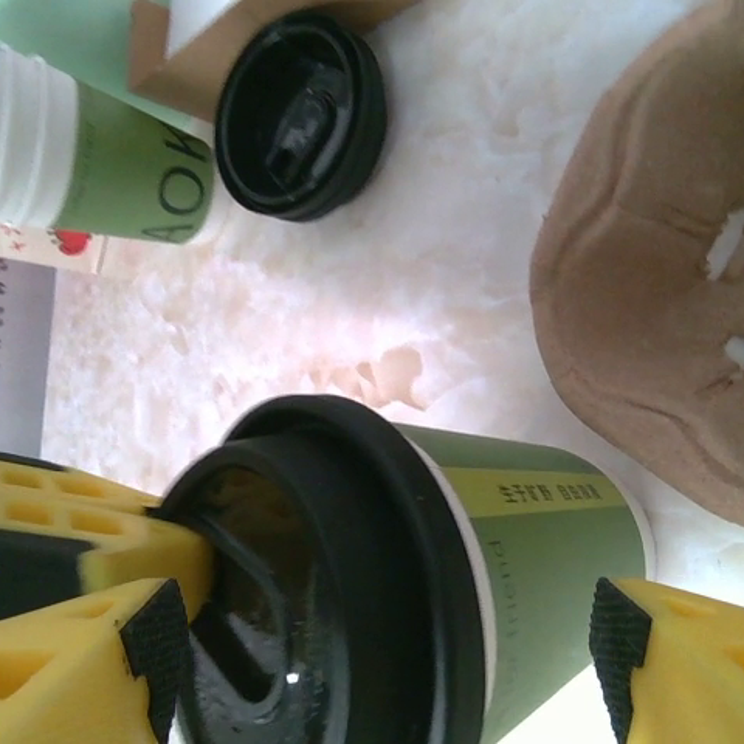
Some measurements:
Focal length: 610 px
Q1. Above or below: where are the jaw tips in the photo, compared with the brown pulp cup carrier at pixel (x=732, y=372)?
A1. The jaw tips appear below the brown pulp cup carrier at pixel (x=732, y=372) in the photo.

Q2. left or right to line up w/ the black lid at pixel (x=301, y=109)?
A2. Confirmed: left.

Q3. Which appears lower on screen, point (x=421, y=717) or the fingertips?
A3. In the shot, point (x=421, y=717) appears lower than the fingertips.

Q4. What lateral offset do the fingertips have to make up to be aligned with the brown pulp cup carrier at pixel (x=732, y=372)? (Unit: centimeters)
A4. Roughly 8.9 centimeters right.

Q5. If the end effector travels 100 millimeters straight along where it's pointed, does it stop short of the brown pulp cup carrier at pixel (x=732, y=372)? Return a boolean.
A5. false

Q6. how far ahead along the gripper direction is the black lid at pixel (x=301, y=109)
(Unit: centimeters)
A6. 24.5 centimeters ahead.

